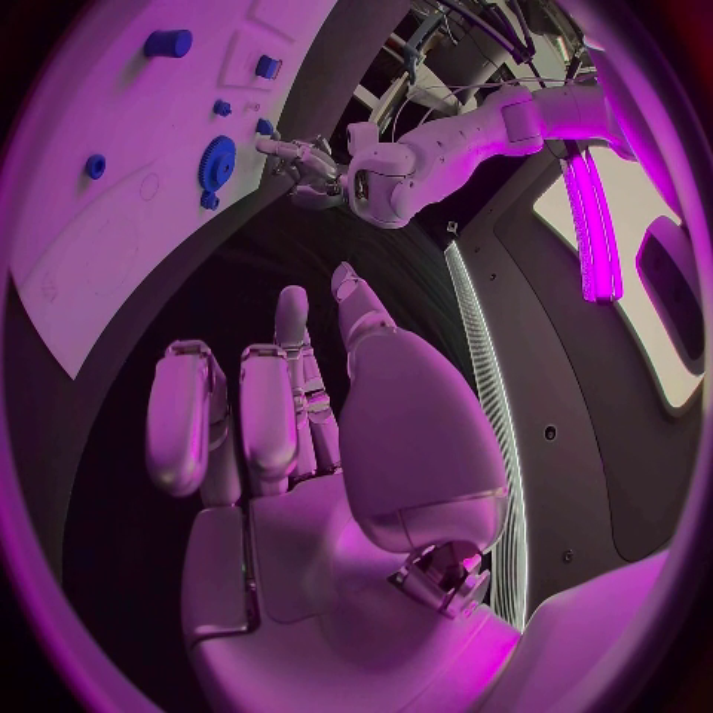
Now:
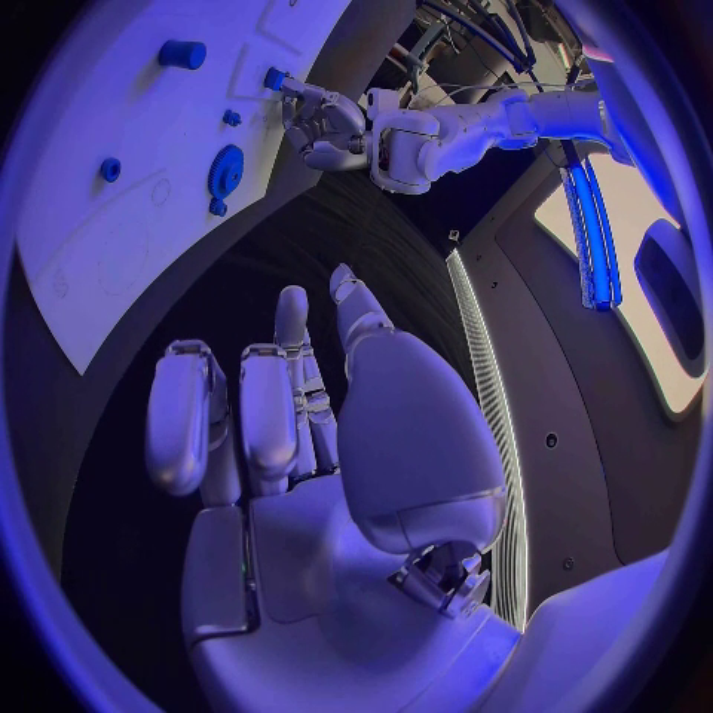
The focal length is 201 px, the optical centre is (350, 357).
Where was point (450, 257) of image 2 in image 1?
[449, 250]
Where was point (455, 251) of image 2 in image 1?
[453, 244]
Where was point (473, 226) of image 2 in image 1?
[471, 218]
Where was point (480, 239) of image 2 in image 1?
[478, 231]
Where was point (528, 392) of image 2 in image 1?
[527, 386]
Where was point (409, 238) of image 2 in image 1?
[407, 231]
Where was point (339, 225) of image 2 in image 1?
[336, 217]
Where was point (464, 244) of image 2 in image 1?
[462, 236]
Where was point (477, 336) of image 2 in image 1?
[476, 329]
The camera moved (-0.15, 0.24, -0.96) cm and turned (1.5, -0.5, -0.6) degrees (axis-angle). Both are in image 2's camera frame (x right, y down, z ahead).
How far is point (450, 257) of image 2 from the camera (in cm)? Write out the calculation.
Same point in image 1: (449, 250)
Lens distortion: too large to triangulate
Depth by eye: about 263.9 cm
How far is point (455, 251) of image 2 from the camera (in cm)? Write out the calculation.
Same point in image 1: (453, 244)
Lens distortion: too large to triangulate
Depth by eye: about 262.1 cm
